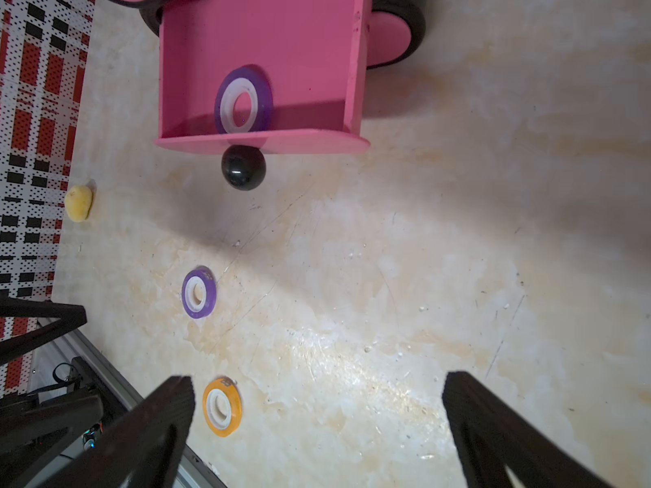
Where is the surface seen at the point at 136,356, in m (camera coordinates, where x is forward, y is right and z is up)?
(0.392, -0.280, -0.154)

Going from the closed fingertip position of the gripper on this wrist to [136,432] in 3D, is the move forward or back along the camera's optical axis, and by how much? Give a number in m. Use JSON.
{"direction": "back", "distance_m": 0.026}

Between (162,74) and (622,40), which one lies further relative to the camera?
(162,74)

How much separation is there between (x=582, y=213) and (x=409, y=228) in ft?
0.34

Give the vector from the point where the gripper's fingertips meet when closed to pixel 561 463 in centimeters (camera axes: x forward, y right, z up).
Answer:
(-3.0, 5.7, 0.3)

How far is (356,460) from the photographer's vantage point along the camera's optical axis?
233 mm

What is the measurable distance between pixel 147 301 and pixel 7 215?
0.40m

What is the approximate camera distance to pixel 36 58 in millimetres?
483

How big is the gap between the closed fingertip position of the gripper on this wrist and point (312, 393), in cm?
17.9

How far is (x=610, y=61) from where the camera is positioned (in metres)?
0.17

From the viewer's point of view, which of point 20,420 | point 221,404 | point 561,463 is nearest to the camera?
point 561,463

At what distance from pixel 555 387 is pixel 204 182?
14.78 inches

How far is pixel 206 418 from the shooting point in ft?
1.03

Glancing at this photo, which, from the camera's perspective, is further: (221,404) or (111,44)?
(111,44)

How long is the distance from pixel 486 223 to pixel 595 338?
0.280ft

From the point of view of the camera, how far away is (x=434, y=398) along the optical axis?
20.8 cm

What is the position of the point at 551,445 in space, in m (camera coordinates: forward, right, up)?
(0.070, 0.055, -0.046)

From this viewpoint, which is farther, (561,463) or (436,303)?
(436,303)

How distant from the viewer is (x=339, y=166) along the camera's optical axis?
253 mm

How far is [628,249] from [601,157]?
0.174 feet

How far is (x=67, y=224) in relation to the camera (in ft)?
1.74

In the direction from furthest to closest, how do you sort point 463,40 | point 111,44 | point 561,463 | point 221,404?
point 111,44 → point 221,404 → point 463,40 → point 561,463

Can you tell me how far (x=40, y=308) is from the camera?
0.21m

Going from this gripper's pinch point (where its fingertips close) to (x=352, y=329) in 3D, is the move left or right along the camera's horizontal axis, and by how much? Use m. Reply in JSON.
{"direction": "right", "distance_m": 0.027}

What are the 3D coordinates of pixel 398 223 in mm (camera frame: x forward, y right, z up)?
(226, 59, 16)

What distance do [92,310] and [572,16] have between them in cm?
68.0

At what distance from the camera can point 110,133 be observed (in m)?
0.46
